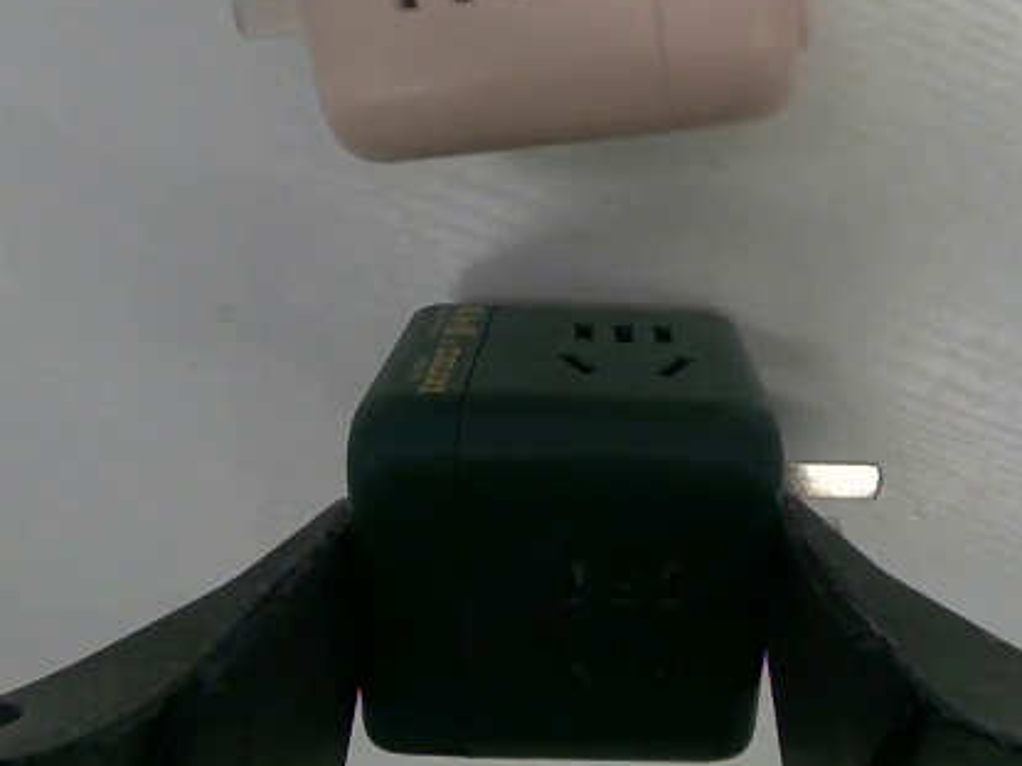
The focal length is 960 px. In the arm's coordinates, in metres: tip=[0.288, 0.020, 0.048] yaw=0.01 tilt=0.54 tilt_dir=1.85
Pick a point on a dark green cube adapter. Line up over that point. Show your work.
Dark green cube adapter: pixel (570, 471)
Going straight down, the gripper lands at: (573, 508)
Error right in the image ≈ 0.004 m
Error up in the image ≈ 0.017 m
Image right, in the arm's axes = (cos(yaw), sin(yaw)) = (cos(0.01), sin(0.01)) = (1.000, 0.010)
Image up, in the arm's axes = (-sin(yaw), cos(yaw)) = (-0.010, 1.000)
Move = error right × image right + error up × image up = 0.004 × (1.000, 0.010) + 0.017 × (-0.010, 1.000) = (0.004, 0.017) m
Target = tip + move = (0.288, 0.020) + (0.004, 0.017) = (0.292, 0.037) m
Distance to move = √(0.004² + 0.017²) = 0.017 m
Already lined up (within 0.02 m)? 0.017 < 0.02, so yes
